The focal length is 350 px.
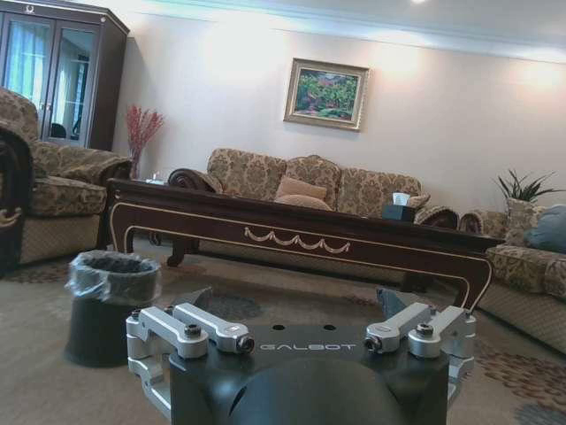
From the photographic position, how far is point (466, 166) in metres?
3.546

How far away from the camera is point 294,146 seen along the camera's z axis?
12.019 ft

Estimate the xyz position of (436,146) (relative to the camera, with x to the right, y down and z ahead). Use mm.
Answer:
(1632, -709, 3564)

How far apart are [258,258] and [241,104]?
1.799 m

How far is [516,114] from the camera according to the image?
11.506 ft

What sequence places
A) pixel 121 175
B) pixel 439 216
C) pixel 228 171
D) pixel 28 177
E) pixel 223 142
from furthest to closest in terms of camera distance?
pixel 223 142, pixel 228 171, pixel 439 216, pixel 121 175, pixel 28 177

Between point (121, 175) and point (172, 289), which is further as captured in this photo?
point (121, 175)

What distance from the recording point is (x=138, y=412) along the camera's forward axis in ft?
2.570

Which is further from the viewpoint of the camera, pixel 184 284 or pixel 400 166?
pixel 400 166

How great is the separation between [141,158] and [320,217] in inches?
113.38

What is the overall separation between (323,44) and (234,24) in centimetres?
97.2

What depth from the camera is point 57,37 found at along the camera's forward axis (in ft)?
11.014

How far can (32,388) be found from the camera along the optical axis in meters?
0.814

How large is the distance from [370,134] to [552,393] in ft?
9.228

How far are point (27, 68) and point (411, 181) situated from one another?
396.3cm

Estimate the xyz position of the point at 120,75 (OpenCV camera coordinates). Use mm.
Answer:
(-1712, -1511, 3726)

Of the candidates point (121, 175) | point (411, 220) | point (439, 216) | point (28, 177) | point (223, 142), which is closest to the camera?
point (28, 177)

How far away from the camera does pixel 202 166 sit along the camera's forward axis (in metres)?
3.713

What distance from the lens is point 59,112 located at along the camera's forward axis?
3.458m

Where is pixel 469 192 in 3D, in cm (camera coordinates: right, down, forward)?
(196.5, -23.2, 354.7)

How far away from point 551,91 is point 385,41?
1.757 metres

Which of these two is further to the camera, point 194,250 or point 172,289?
point 194,250

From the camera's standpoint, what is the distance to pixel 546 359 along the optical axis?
1549 millimetres
